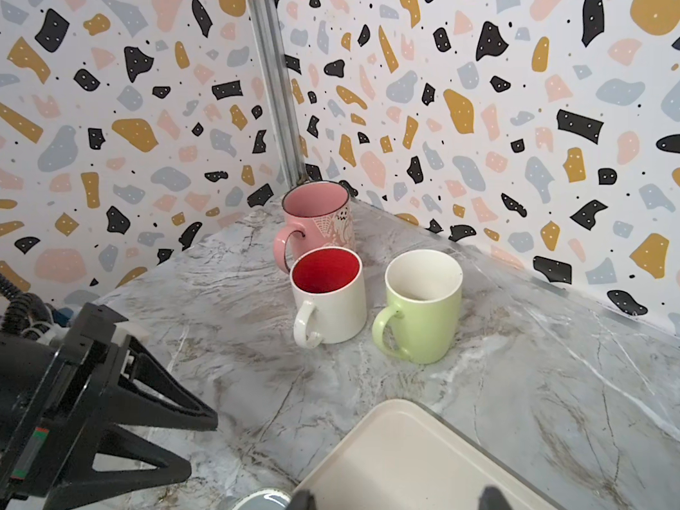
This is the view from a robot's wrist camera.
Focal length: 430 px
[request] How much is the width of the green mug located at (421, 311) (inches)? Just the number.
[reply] 3.1
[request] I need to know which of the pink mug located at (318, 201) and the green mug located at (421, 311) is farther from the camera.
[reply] pink mug
